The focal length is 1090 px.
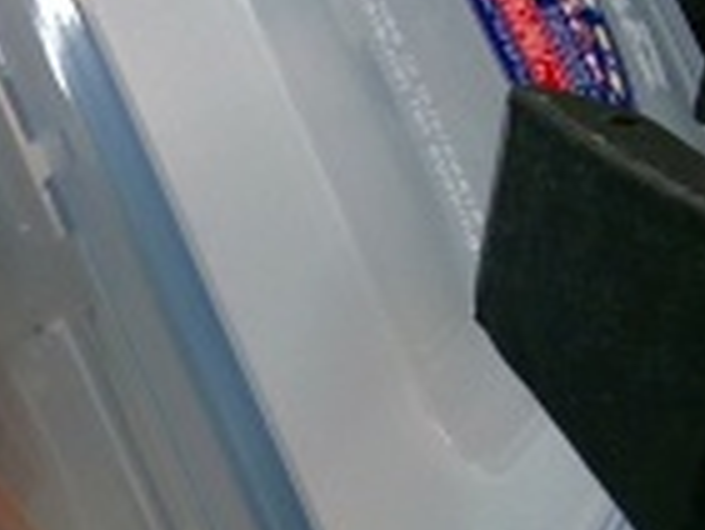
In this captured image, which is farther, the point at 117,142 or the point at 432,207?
the point at 432,207

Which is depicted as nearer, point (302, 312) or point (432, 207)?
point (302, 312)

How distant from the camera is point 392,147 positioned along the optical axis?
0.103 m

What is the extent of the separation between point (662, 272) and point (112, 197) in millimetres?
36

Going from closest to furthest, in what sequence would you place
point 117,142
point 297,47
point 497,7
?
point 117,142
point 297,47
point 497,7

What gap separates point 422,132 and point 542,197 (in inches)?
0.85

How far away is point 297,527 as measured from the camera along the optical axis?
0.076 m

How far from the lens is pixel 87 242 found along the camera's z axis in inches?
2.82

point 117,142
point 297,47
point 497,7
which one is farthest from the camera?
point 497,7

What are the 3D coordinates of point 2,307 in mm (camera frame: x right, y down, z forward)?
(-25, 3, 75)

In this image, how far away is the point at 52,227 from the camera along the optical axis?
0.072 metres

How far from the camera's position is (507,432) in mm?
107

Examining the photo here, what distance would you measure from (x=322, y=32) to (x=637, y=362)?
0.130ft

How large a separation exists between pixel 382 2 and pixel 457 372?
0.121 feet

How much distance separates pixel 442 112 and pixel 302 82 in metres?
0.023

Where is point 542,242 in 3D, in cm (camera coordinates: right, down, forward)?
(1.4, -0.2, 9.0)

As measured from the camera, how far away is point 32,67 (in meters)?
0.070

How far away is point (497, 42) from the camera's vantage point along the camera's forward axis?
0.439 feet

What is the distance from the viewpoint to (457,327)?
0.342 feet

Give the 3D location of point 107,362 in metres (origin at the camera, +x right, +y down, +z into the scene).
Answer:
(-0.017, 0.007, 0.074)

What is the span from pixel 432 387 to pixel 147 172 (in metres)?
0.037

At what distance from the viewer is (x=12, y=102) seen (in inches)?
2.78
